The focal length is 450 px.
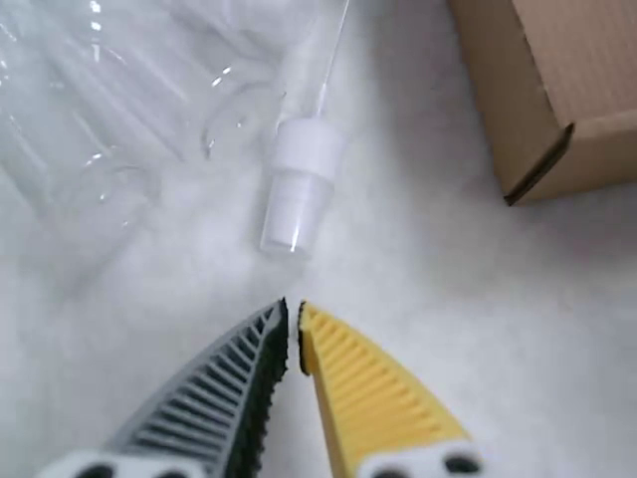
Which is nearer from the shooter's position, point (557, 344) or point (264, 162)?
point (557, 344)

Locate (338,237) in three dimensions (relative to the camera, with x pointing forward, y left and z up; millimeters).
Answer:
(156, -7, 1)

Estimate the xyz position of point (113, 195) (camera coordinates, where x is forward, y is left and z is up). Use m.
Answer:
(0.171, 0.078, 0.017)

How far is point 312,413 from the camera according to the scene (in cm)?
14.4

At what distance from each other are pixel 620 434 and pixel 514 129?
9.5 centimetres

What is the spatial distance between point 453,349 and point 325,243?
2.12 inches

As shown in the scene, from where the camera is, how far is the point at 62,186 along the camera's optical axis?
17.5 cm

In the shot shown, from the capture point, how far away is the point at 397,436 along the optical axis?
0.273ft

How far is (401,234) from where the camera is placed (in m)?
0.15

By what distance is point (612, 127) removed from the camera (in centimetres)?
10.0

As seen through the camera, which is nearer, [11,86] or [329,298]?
[329,298]

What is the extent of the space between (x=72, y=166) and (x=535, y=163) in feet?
0.54

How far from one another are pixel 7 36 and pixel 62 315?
13.0 cm

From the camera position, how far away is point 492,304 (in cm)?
14.4

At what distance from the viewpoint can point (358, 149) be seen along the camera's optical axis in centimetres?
16.3

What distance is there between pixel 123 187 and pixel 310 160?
7.6 cm

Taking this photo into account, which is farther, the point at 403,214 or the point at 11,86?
the point at 11,86

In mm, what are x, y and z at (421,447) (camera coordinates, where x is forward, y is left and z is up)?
(79, -18, -36)

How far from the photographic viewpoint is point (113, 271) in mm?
164

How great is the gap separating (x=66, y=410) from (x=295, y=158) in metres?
0.12

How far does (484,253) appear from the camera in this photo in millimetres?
148
